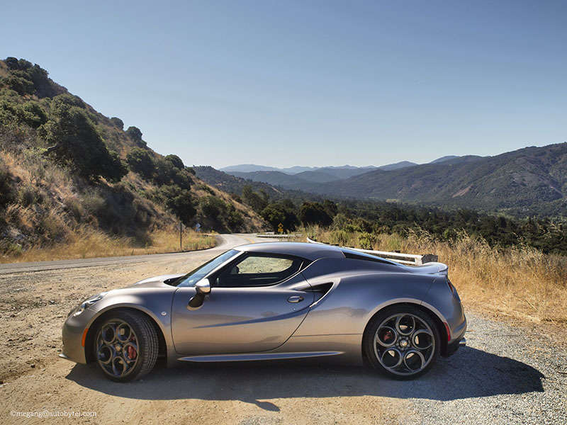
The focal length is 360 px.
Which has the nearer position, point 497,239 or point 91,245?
point 497,239

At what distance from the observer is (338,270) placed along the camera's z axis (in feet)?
12.3

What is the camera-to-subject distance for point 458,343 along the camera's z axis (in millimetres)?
3652

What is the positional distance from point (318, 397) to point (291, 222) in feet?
212

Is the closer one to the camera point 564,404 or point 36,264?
point 564,404

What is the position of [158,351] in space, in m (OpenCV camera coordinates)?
(-1.20, 1.34, 3.49)

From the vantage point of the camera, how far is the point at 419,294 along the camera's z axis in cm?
361

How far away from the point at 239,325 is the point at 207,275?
626mm

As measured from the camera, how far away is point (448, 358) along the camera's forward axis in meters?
4.19

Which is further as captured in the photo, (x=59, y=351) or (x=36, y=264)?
(x=36, y=264)

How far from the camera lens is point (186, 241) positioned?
31.4 meters

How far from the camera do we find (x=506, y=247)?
9.59 metres

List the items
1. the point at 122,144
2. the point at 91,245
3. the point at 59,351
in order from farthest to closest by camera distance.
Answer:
the point at 122,144 → the point at 91,245 → the point at 59,351

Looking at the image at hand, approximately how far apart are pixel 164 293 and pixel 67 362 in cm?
148

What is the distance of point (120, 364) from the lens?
11.5ft

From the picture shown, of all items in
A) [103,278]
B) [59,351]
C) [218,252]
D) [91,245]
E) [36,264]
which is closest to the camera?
[59,351]

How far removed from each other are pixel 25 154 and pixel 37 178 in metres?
2.86

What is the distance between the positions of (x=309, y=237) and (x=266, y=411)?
49.5ft

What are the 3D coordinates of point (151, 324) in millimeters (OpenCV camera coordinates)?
(-1267, 1070, 3488)

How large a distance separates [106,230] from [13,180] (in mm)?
7973

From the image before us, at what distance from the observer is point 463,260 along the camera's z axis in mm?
8664

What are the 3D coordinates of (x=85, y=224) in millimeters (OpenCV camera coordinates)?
(-11858, 742, 21781)

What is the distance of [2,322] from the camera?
525 centimetres
